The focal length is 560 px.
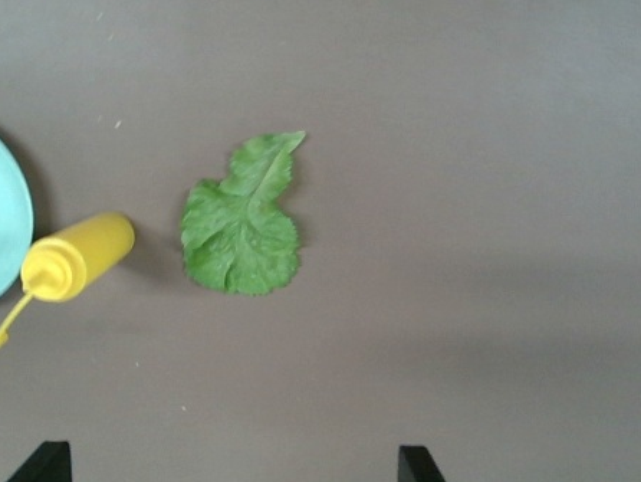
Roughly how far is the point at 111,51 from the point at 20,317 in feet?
0.92

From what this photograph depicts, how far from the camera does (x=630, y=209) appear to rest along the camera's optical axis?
21.24 inches

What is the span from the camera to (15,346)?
21.70 inches

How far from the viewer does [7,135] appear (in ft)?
1.66

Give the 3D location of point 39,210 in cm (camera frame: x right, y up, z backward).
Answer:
(-27.4, 3.0, -52.2)

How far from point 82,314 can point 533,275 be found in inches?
17.64

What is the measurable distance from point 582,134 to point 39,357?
22.57 inches

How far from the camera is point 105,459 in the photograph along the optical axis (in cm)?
58.2

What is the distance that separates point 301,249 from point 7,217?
286 millimetres

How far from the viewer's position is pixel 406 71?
0.51m

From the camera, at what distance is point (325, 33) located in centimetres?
49.8

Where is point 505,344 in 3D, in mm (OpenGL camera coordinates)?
(182, -103, -564)

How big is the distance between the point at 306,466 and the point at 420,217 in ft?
0.95

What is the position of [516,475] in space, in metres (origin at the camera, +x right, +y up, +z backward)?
(0.206, -0.248, -0.596)

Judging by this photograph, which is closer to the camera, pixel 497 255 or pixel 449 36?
pixel 449 36

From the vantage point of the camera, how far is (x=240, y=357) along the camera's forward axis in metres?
0.56

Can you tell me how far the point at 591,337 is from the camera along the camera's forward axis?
1.855 feet

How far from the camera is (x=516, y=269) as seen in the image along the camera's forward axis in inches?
21.59

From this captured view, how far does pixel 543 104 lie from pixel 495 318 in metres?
0.20

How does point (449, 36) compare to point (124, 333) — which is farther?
point (124, 333)
